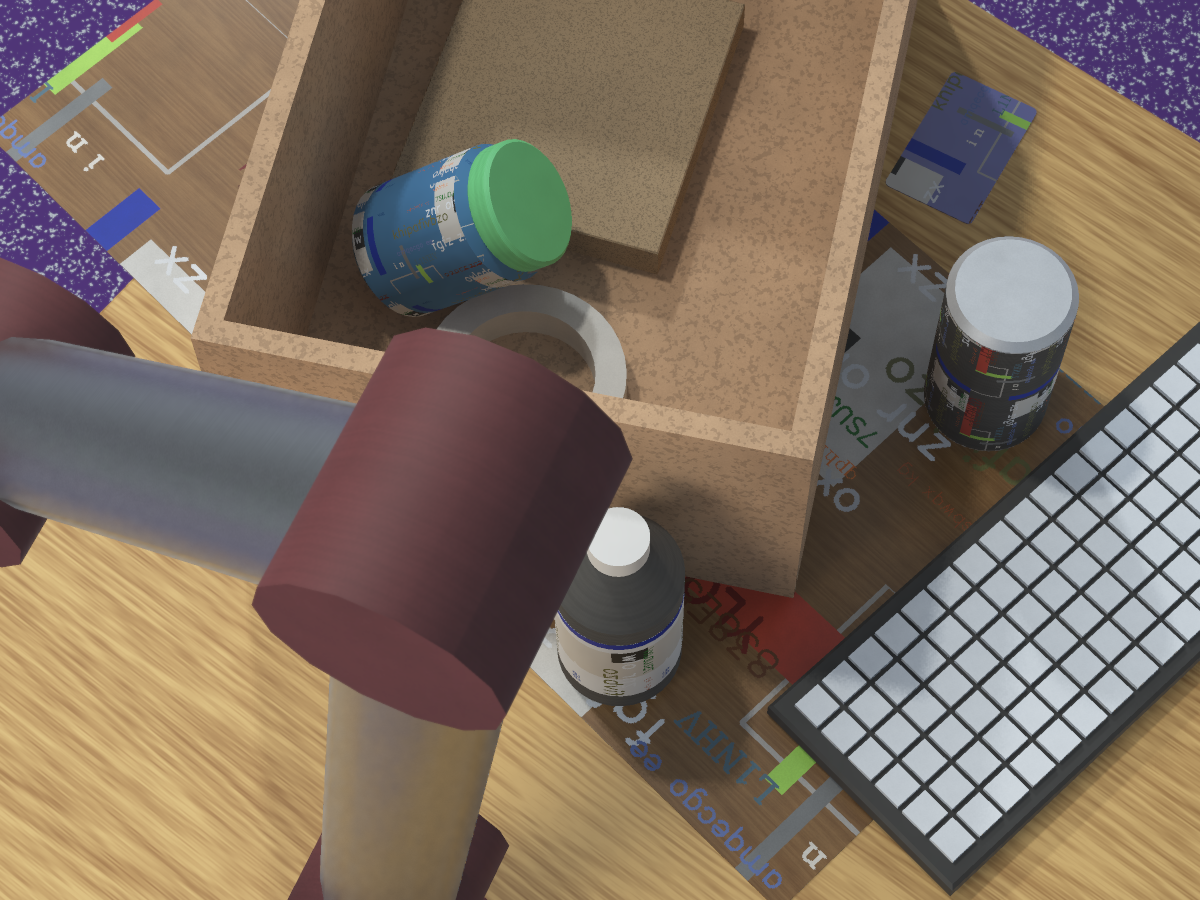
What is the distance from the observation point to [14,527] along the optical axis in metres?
0.931

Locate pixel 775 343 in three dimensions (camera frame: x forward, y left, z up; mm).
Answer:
(1464, -95, 58)

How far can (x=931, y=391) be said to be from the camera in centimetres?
142.3

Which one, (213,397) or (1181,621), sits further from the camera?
(1181,621)

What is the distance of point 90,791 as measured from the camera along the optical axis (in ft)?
4.476

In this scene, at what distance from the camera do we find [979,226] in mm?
1497

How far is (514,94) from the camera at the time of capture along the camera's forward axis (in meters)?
1.504

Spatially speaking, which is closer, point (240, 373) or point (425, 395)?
point (425, 395)

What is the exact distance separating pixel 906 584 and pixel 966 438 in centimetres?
9.0

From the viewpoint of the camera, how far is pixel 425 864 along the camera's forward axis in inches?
39.30

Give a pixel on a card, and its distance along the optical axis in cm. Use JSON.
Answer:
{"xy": [961, 147], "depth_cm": 151.8}

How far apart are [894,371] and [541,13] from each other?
0.289 m

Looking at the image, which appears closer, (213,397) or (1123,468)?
(213,397)

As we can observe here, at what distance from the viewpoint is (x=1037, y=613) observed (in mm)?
1380

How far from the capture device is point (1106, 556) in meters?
1.393

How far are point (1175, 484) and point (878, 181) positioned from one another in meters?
0.230

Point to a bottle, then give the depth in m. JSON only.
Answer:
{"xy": [623, 612], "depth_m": 1.282}

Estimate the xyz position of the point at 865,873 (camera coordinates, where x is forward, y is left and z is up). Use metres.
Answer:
(1.342, -0.132, -0.210)

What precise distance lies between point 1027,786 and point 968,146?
38.0cm
